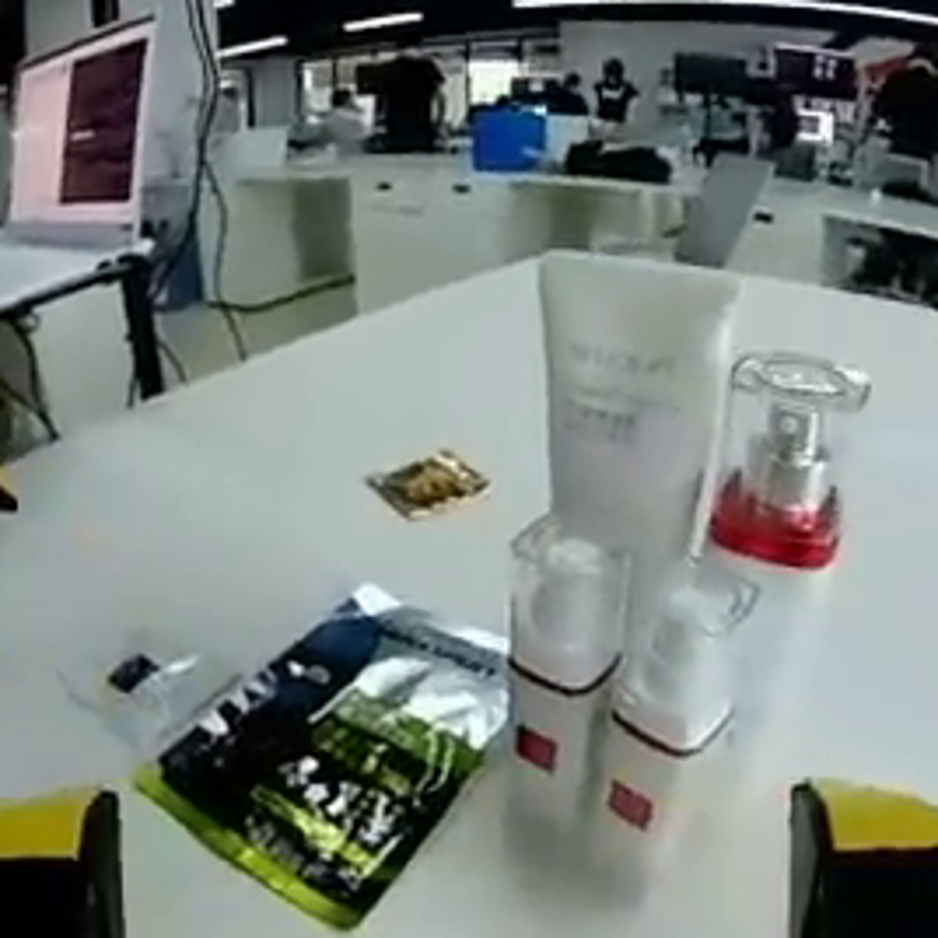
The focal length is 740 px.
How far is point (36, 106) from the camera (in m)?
0.72
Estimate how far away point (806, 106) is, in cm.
422.1
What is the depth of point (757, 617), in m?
0.19
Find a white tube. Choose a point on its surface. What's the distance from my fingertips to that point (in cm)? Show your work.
Where the fingertips would meet: pixel (517, 773), depth ~ 12.8 cm
White tube: pixel (631, 327), depth ~ 20.3 cm
Ahead = object depth - fingertip depth = 20.3 - 12.8 = 7.5 cm
Right of the fingertips ~ 3.9 cm
Down from the fingertips ~ -9.6 cm
Straight-line distance = sqrt(ahead**2 + right**2 + down**2) = sqrt(7.5**2 + 3.9**2 + (-9.6)**2) = 12.8 cm
